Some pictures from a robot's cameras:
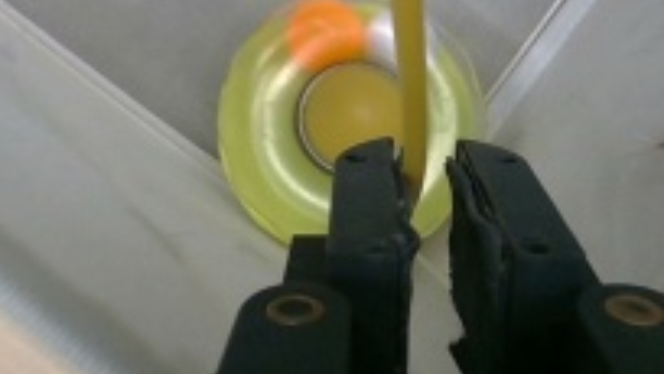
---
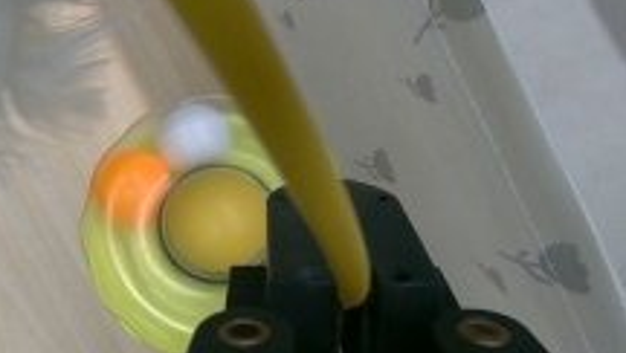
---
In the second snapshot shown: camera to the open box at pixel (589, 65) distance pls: 42.9 cm.
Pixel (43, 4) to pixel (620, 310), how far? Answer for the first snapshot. 25.9 cm.
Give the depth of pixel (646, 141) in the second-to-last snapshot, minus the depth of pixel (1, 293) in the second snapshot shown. -18.6 cm.
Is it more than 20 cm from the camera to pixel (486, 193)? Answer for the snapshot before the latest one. No.
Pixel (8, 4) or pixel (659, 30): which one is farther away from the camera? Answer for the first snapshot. Pixel (8, 4).
